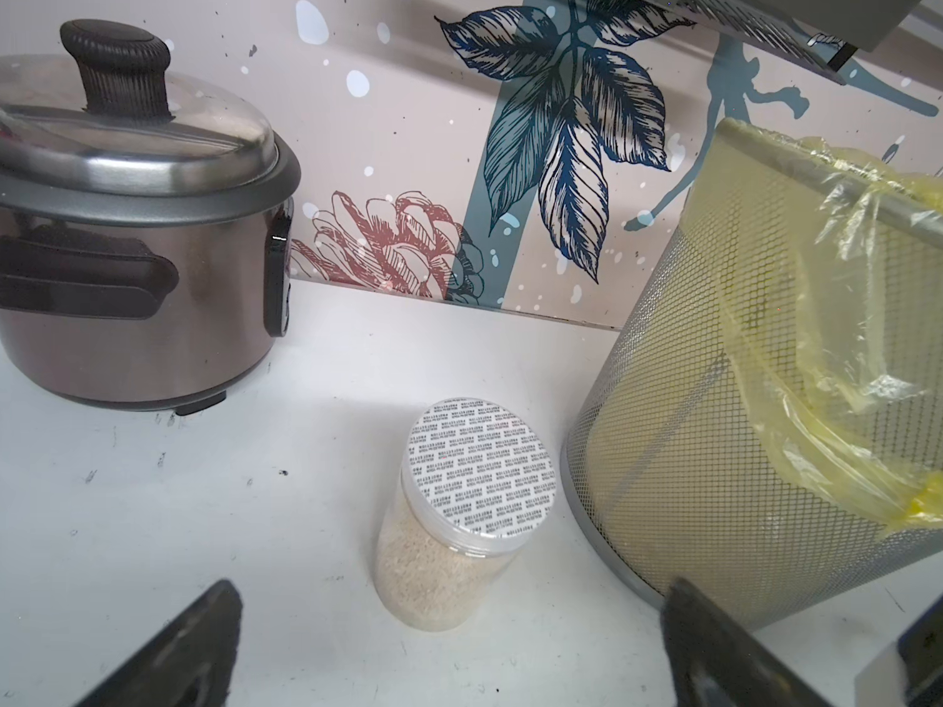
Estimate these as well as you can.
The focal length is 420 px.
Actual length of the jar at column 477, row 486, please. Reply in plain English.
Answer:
It's about 0.141 m long.
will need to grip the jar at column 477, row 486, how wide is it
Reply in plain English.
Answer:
I'd put it at 0.069 m.
